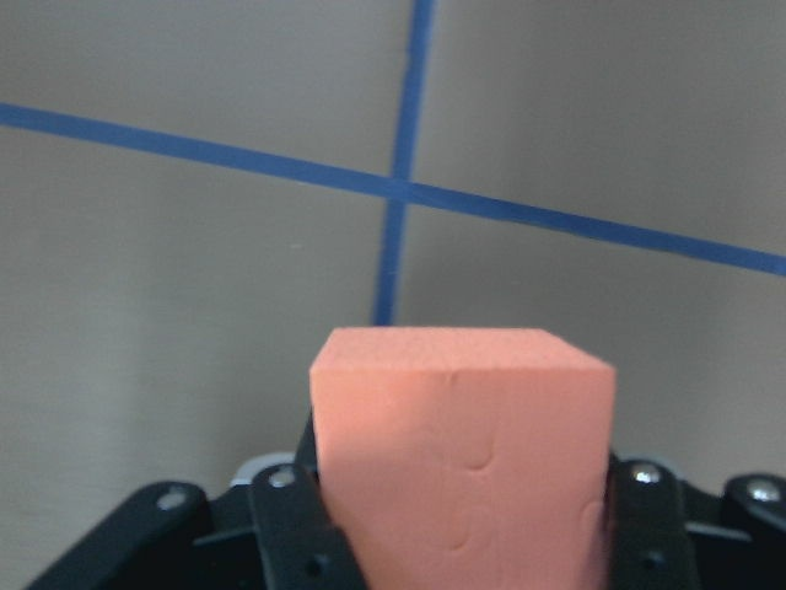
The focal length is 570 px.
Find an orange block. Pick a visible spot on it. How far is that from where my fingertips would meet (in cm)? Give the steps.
Where the fingertips would meet: pixel (444, 432), depth ≈ 15.9 cm
Orange block: pixel (462, 436), depth ≈ 10.4 cm
Forward = object depth - fingertip depth = 10.4 - 15.9 = -5.5 cm
Right of the fingertips ≈ -0.1 cm
Down from the fingertips ≈ -1.3 cm
Straight-line distance = √(forward² + right² + down²) = √((-5.5)² + (-0.1)² + (-1.3)²) = 5.7 cm
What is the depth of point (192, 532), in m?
0.096
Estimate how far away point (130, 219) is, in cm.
24.7
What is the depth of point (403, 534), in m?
0.106
